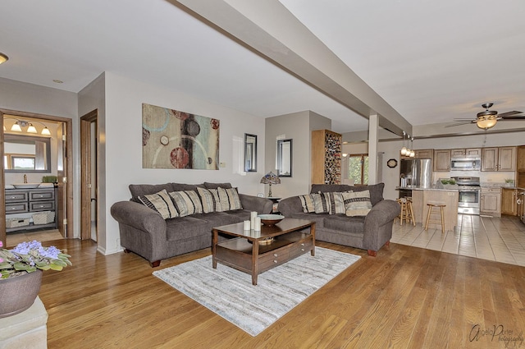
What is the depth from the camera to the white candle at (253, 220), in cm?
300.6
